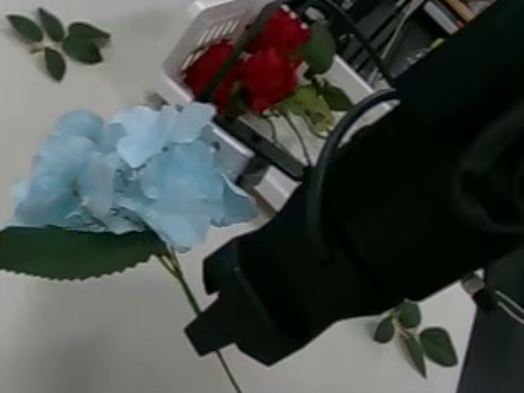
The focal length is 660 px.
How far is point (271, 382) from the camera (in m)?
0.60
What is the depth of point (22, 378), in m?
0.46
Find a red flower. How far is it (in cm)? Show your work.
Pixel: (264, 79)
Edges: (242, 93), (291, 61)
Size in the image = sqrt((291 - 242)^2 + (93 - 61)^2) = 59 px
Real size: about 7.1 cm
Depth = focal length * real size / size in the image = 660 * 7.1 / 59 = 79.4 cm
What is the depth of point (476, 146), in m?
0.26
